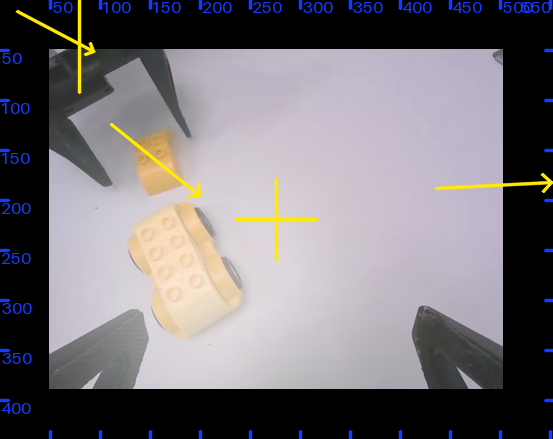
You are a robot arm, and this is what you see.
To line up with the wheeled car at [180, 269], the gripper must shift left.
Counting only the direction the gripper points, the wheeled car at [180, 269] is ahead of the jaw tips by 8 centimeters.
